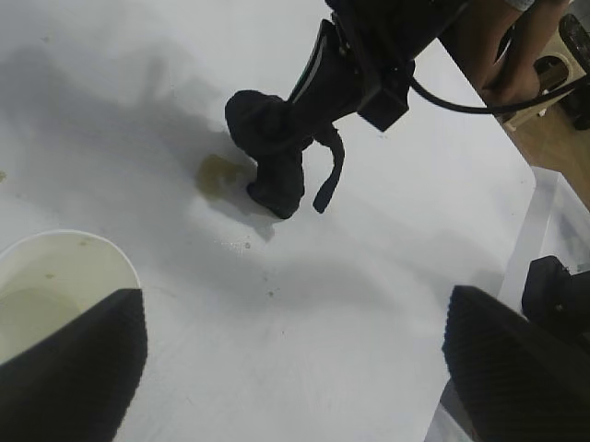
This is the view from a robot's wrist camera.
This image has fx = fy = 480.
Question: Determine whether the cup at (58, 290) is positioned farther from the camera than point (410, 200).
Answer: No.

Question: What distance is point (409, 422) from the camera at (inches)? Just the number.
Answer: 16.5

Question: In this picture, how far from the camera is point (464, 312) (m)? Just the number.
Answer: 0.111

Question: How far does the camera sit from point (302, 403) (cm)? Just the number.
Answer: 36.1

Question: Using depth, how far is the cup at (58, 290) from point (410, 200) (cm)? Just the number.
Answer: 37.6

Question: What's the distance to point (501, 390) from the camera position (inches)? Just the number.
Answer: 3.8

